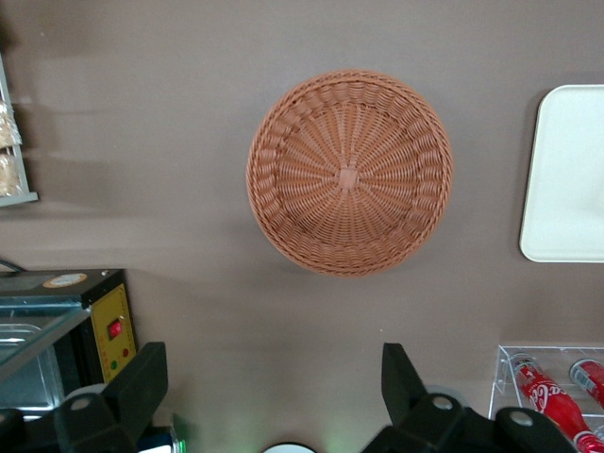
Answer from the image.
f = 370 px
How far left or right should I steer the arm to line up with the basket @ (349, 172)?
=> Right: 8.3 cm
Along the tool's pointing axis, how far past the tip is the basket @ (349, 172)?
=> ~41.4 cm
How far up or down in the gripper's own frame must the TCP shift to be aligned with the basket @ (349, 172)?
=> Up: 7.5 cm
